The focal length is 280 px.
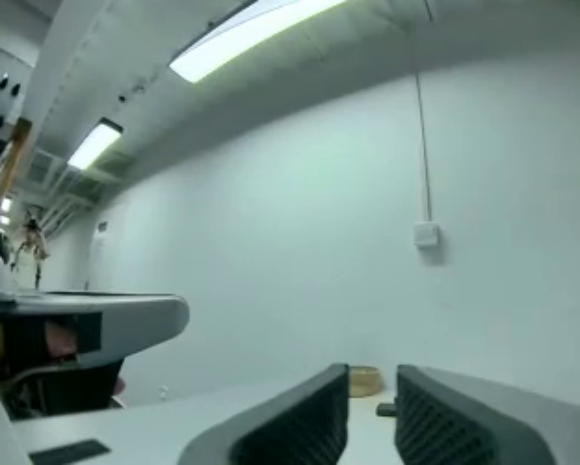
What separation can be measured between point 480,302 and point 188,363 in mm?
1703

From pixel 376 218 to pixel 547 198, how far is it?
630mm

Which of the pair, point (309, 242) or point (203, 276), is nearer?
point (309, 242)

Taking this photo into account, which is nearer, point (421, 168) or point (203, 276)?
point (421, 168)

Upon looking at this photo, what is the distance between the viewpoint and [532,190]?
685 millimetres

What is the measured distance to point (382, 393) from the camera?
92.3 cm

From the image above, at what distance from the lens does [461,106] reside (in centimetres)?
89.0

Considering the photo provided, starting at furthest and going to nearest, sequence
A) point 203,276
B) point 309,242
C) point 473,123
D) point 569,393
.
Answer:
point 203,276 → point 309,242 → point 473,123 → point 569,393

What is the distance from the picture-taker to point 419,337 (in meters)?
0.869

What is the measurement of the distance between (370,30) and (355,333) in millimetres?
1526

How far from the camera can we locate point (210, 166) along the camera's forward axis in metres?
1.935

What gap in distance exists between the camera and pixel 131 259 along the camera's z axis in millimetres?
2601

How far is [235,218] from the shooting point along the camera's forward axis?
5.372 feet

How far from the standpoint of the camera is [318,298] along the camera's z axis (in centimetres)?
117.2

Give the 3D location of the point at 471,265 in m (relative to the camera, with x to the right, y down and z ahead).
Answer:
(0.588, 0.115, 0.791)

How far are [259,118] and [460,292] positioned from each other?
1.487 m

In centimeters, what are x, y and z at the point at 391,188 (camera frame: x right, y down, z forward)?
(39.1, -17.2, 103.8)

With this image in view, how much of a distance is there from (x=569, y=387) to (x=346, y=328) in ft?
2.668

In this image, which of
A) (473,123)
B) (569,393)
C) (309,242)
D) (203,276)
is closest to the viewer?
(569,393)

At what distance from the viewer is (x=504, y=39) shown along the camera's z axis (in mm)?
796

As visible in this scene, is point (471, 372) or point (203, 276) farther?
point (203, 276)

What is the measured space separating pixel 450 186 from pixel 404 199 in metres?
0.184

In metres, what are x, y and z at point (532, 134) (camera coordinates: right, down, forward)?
(0.819, -0.346, 0.700)
